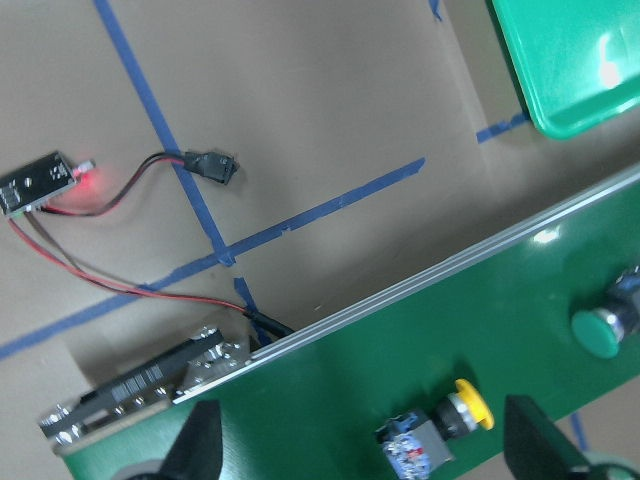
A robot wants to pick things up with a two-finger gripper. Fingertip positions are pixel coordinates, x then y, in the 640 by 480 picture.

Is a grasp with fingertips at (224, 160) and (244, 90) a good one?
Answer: No

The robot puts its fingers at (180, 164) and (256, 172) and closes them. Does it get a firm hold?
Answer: No

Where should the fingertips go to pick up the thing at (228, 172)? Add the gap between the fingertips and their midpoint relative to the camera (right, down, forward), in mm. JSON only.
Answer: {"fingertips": [[197, 190], [213, 137]], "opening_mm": 42, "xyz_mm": [-90, -60, 357]}

